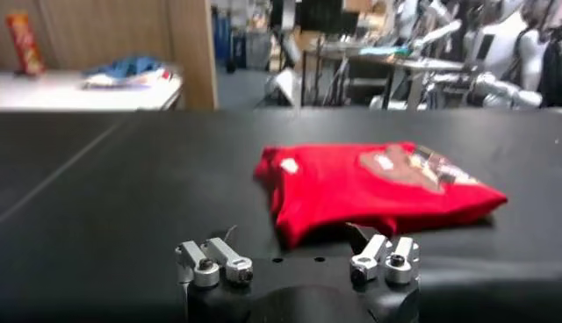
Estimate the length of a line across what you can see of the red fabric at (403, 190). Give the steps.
Actual size ≈ 27.2 cm
Opposite edges: (271, 197), (487, 186)
Apparent size = √((487 − 271)² + (197 − 186)²) = 216 px
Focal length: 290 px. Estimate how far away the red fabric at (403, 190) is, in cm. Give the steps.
Distance from the camera = focal length × actual size ÷ apparent size = 290 × 27.2 ÷ 216 = 36.5 cm
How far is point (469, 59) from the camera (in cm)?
193.8
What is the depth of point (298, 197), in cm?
34.6
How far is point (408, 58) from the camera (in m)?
1.88
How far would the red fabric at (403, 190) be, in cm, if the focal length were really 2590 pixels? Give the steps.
Distance from the camera = focal length × actual size ÷ apparent size = 2590 × 27.2 ÷ 216 = 326.1 cm
